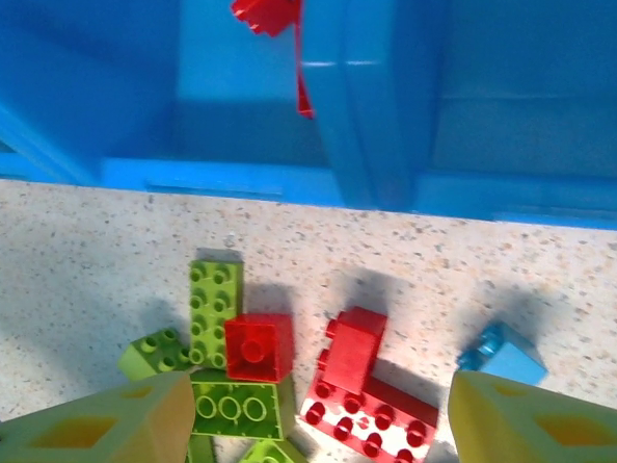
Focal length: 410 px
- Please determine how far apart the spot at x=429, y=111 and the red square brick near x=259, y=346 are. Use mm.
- Around 142mm
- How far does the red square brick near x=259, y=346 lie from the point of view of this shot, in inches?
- Around 8.4in
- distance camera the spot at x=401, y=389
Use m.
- Around 0.209m
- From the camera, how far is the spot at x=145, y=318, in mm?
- Around 270mm
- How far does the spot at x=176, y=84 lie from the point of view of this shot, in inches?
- Around 9.6in
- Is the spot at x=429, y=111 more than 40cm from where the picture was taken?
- No
